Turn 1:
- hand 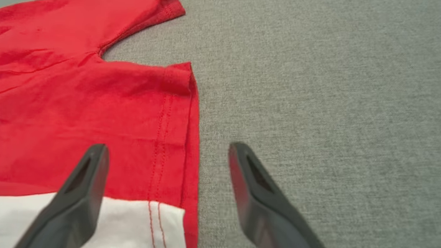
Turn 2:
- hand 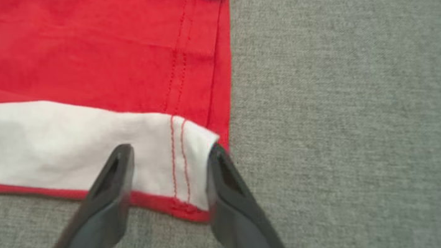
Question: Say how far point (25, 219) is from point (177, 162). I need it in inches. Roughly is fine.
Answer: approx. 2 inches

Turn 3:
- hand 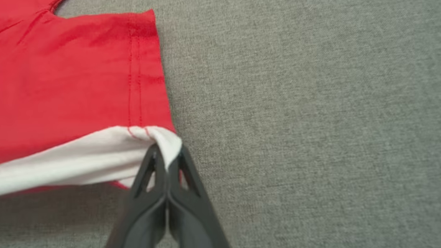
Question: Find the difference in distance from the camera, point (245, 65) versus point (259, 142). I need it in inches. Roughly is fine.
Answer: approx. 1 inch

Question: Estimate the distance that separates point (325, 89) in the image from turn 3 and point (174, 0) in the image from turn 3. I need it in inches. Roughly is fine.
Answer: approx. 5 inches

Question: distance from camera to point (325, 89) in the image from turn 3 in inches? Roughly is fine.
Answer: approx. 6 inches

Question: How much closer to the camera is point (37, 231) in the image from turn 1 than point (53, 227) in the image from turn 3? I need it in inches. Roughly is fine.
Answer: 3 inches

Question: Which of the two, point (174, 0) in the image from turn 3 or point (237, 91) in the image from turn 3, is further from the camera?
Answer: point (174, 0) in the image from turn 3

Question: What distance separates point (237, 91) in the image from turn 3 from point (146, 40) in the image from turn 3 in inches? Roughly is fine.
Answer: approx. 3 inches

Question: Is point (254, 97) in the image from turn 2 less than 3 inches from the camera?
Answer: no

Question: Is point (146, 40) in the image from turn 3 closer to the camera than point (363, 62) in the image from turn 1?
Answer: yes

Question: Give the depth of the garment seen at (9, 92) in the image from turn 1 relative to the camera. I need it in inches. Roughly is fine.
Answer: approx. 8 inches

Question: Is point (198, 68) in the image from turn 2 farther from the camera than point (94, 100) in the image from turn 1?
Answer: no

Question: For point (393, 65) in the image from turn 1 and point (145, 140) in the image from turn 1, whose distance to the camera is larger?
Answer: point (393, 65) in the image from turn 1

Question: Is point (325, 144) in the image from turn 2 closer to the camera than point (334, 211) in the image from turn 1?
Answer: yes

